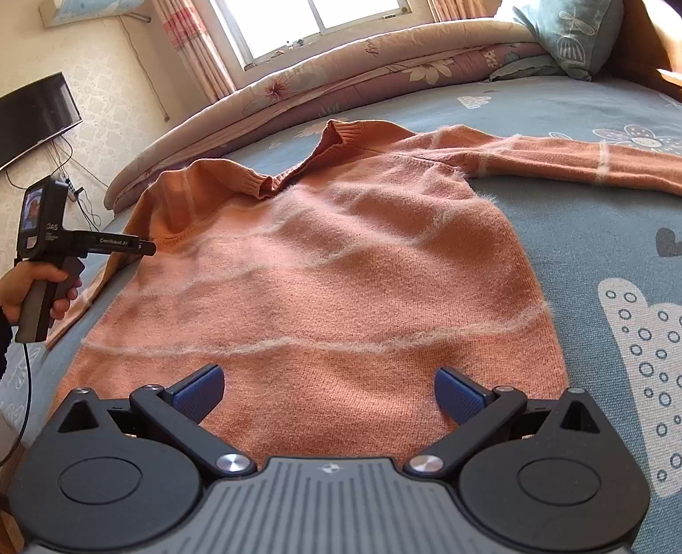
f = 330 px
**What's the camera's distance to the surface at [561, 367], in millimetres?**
120

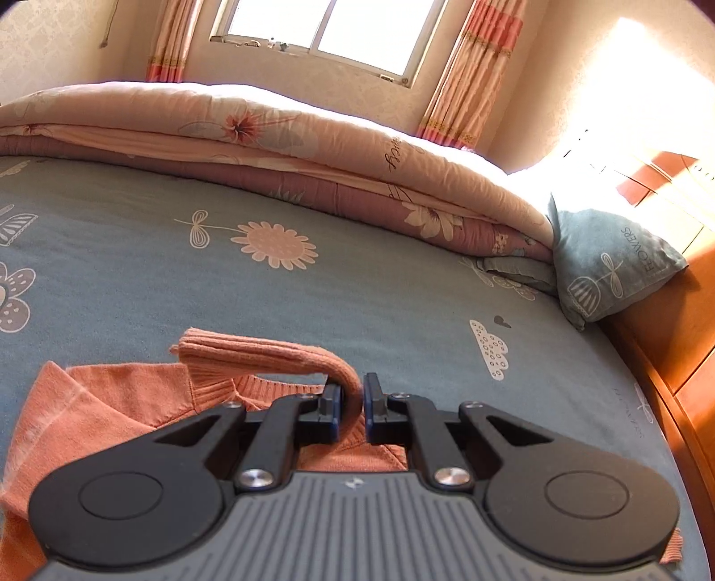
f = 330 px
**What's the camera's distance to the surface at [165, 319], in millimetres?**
343

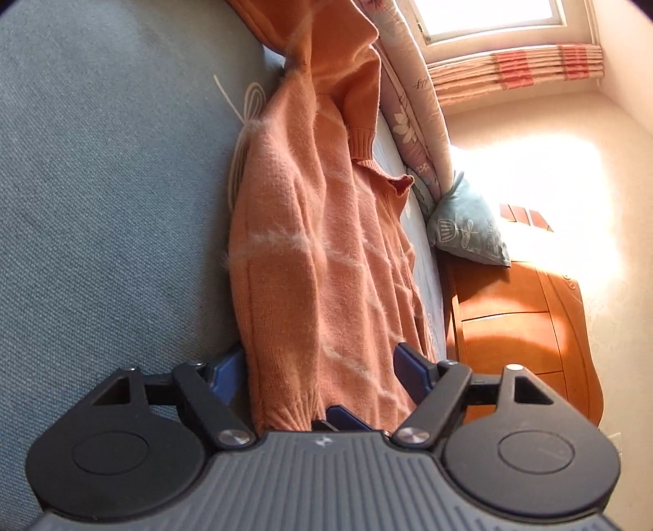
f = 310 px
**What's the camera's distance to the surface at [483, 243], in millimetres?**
1109

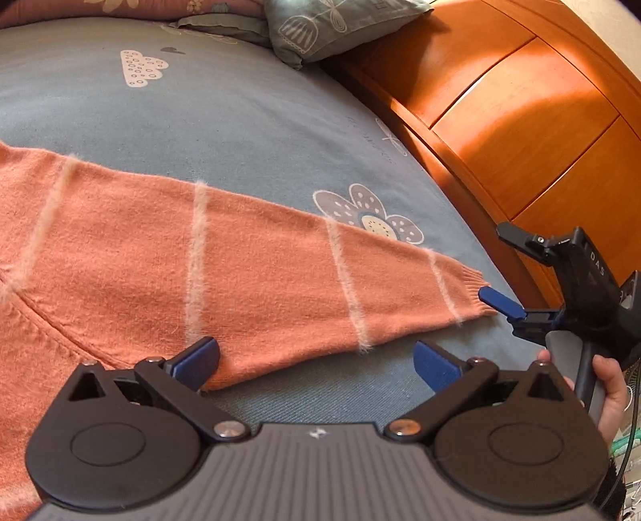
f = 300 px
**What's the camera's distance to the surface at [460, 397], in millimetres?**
71

